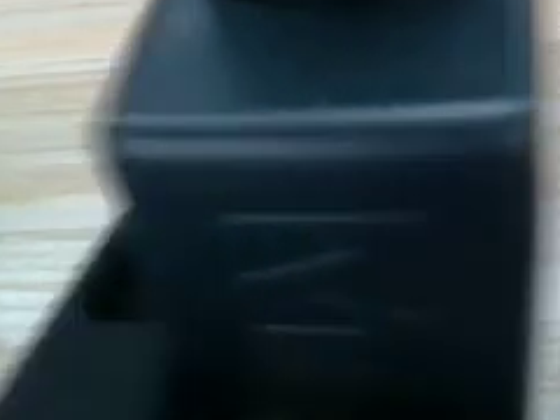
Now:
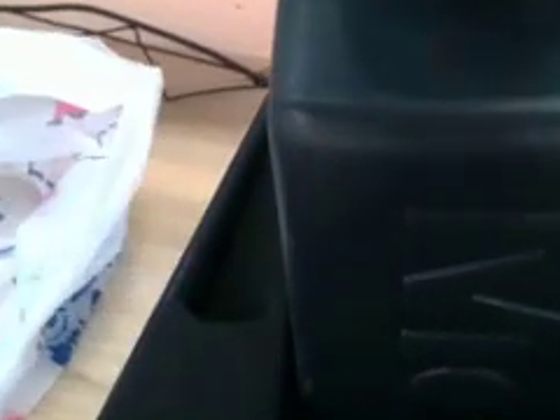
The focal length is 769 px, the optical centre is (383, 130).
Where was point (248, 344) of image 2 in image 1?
on the gripper
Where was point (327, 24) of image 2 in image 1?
on the gripper
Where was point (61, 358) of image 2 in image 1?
out of view
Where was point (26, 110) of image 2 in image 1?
out of view
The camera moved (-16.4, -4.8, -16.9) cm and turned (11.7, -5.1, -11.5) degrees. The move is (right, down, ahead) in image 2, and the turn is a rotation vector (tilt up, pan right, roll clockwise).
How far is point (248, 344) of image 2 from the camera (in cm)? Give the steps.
Match in image 1: it moves with the camera, so can't triangulate
Depth by eye ≈ 7.7 cm
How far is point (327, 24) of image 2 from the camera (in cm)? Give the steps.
Match in image 1: it moves with the camera, so can't triangulate
Depth by eye ≈ 6.3 cm
